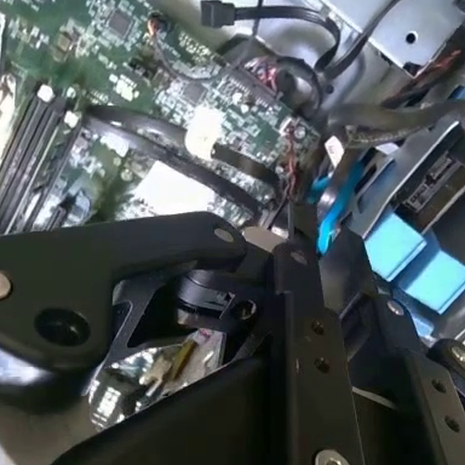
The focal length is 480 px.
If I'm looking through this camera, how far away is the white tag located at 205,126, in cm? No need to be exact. 21 cm
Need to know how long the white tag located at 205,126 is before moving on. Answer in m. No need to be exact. 0.02 m
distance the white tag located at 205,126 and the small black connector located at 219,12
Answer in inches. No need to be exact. 4 in
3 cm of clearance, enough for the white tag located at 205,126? yes
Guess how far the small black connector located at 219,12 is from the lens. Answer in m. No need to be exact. 0.27 m
